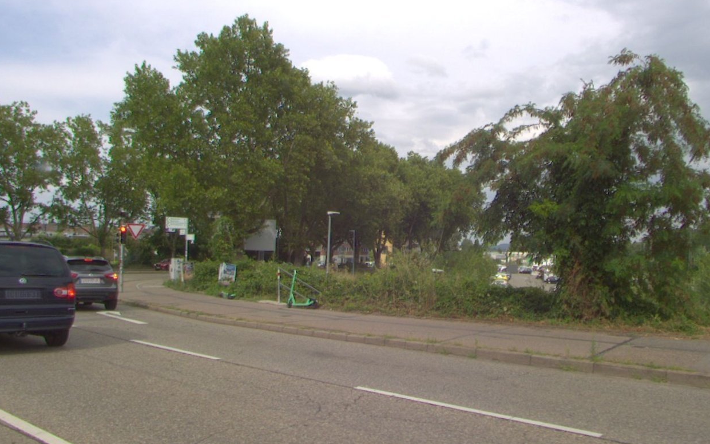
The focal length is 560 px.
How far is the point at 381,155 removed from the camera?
7886 centimetres

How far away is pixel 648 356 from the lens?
8349 millimetres

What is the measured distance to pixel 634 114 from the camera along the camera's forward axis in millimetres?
9767

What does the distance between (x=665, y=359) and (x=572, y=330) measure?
11.5ft

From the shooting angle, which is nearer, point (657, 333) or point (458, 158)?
point (657, 333)

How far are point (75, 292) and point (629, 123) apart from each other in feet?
32.2

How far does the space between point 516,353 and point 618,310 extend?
4.87 m

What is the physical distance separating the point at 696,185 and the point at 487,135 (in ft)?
13.5

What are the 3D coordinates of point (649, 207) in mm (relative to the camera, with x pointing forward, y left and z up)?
(11103, -6001, 285)

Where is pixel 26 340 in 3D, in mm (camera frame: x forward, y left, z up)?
(10276, 5808, -2034)

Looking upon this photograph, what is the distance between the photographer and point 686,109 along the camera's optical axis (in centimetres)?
984

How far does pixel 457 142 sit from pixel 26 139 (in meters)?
50.4

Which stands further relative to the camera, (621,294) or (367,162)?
(367,162)

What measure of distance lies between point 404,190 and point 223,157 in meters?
28.9

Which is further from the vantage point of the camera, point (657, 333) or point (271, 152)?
point (271, 152)

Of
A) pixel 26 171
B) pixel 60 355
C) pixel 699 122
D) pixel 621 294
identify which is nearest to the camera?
pixel 60 355

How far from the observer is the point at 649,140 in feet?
38.0

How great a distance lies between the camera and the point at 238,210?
48.7m

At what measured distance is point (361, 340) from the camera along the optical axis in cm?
1116

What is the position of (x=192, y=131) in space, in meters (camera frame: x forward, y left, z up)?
(44.55, 12.41, 6.63)

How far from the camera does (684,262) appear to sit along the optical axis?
11354mm

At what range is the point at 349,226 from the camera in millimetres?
58465

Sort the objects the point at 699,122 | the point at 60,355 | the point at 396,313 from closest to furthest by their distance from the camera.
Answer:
1. the point at 60,355
2. the point at 699,122
3. the point at 396,313
